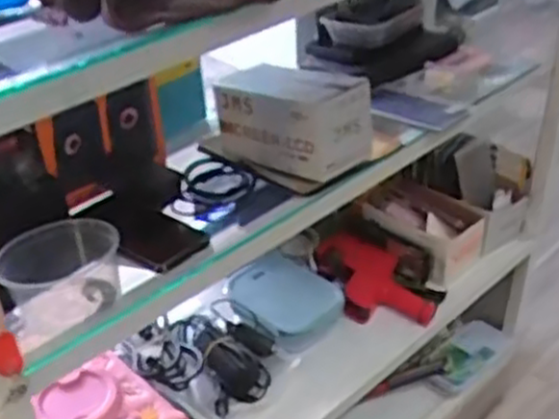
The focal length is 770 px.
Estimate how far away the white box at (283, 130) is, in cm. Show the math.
Endpoints: (216, 112), (372, 134)
Actual size ≈ 19.1 cm
Apparent size = √((372 - 216)² + (134 - 112)²) = 158 px
Depth = focal length · actual size / apparent size = 770 · 19.1 / 158 = 93.1 cm
